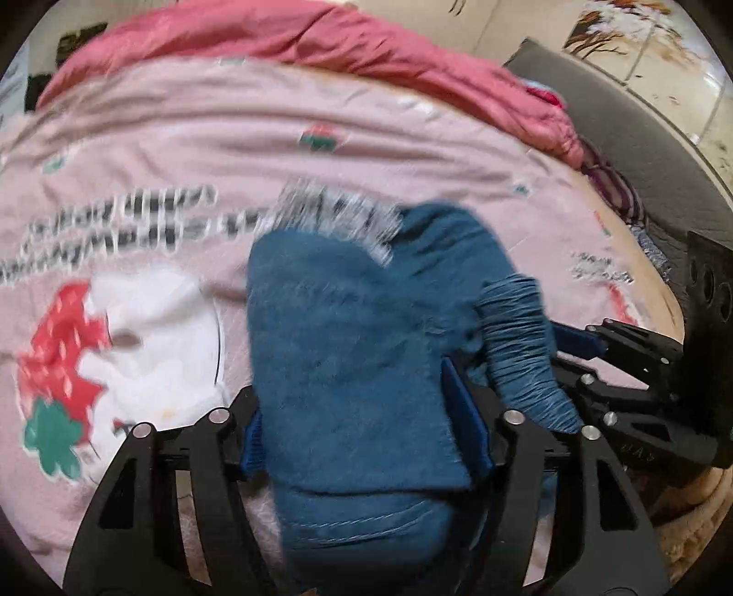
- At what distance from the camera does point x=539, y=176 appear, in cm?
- 44.1 cm.
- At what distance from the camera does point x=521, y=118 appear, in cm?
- 65.1 cm.
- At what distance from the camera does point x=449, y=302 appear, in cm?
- 12.3 cm.
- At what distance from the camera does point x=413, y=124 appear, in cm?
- 34.1 cm.
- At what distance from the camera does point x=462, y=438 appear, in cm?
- 7.6 cm.
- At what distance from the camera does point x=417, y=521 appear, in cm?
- 6.1 cm.
